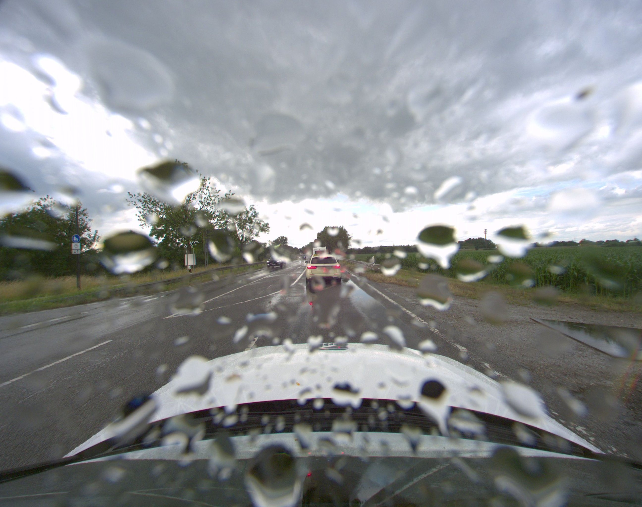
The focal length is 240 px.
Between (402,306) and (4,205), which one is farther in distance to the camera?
(4,205)

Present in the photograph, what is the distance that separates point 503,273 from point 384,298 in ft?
32.1

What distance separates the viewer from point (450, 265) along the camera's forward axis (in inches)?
758

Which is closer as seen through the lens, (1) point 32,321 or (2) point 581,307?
(1) point 32,321

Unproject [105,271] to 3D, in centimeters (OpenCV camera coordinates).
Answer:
(-3012, 260, 3289)

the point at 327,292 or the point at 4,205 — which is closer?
the point at 327,292

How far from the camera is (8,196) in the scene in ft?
83.0

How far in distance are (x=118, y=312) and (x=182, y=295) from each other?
2.73 m

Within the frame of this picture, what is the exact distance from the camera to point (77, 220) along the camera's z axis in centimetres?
3196

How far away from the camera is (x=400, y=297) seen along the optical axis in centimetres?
803

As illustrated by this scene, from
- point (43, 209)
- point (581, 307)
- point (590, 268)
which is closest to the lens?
point (581, 307)

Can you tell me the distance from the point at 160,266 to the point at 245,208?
673 inches

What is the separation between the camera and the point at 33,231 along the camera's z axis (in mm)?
28648

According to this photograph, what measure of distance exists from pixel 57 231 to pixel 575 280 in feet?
159

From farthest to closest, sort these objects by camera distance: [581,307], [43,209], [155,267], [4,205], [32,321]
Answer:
[155,267], [43,209], [4,205], [581,307], [32,321]

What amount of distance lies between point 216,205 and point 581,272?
30.6 m

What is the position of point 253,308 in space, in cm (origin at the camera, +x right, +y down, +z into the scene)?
(-210, 161, 695)

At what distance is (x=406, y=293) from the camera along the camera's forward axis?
8.75 m

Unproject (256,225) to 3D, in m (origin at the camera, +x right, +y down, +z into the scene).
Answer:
(-12.72, -4.89, 44.63)

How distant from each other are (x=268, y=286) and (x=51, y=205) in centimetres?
3673

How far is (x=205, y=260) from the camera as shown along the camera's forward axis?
51.5 meters

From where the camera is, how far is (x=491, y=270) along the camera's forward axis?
14.6 meters

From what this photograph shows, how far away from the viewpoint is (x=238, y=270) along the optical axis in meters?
25.7
